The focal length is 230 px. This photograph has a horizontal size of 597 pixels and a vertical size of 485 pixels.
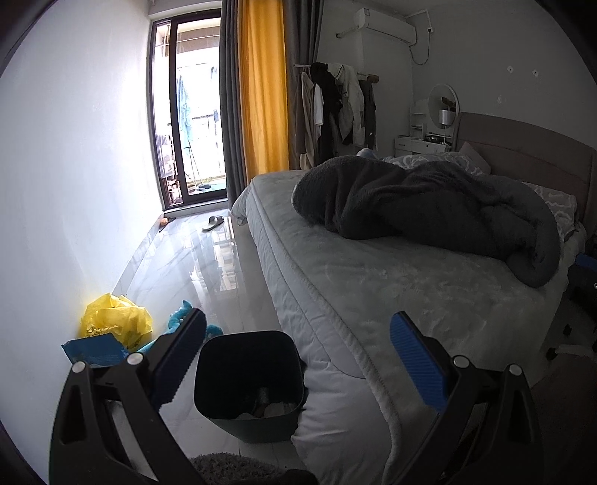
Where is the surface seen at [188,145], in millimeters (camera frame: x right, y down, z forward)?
(-1121, -1056, 2022)

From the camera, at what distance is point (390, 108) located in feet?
7.10

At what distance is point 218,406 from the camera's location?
17.16 inches

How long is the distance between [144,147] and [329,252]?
206.3cm

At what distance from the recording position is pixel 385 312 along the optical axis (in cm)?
31.7

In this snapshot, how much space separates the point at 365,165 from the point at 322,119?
4.632 feet

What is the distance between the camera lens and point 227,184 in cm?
195.4

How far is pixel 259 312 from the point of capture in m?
0.95

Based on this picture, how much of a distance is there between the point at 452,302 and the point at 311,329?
253 millimetres

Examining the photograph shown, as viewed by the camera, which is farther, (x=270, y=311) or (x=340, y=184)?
(x=270, y=311)

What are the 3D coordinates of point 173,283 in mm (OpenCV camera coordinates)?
(-696, 202, 1146)

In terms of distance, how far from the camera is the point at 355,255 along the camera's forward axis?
19.01 inches

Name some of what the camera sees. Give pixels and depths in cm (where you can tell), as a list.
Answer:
- dark square plastic trash bin [247, 384]: 57.7 cm
- crumpled yellow plastic bag [115, 321]: 67.2 cm
- glossy white tiled floor [209, 268]: 127.4 cm
- blue snack packet [92, 350]

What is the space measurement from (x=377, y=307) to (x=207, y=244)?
4.675ft

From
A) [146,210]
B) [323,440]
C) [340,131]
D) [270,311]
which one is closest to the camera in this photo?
[323,440]

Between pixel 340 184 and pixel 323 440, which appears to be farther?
pixel 340 184

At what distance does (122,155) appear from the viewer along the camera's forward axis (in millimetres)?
1168

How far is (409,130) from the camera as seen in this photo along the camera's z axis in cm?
233.6
